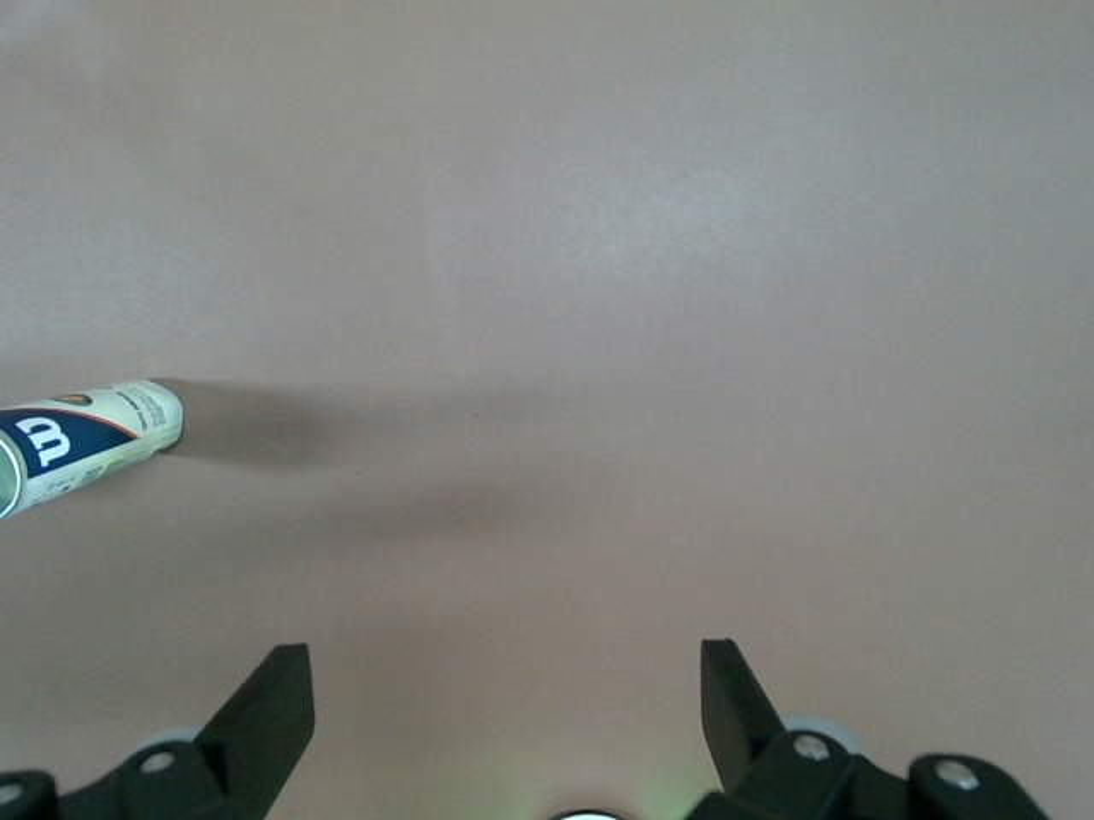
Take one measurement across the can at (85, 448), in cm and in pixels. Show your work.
Real span: about 6.9 cm
Opposite edges: (64, 395), (97, 478)
Span in pixels = sqrt((97 - 64)^2 + (478 - 395)^2) = 89 px
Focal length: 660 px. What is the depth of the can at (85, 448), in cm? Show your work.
Distance from the camera = focal length * real span / span in pixels = 660 * 6.9 / 89 = 51.2 cm
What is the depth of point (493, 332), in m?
0.62
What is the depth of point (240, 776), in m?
0.12
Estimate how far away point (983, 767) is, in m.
0.09
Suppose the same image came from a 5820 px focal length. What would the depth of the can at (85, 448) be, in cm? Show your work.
Distance from the camera = focal length * real span / span in pixels = 5820 * 6.9 / 89 = 451.2 cm
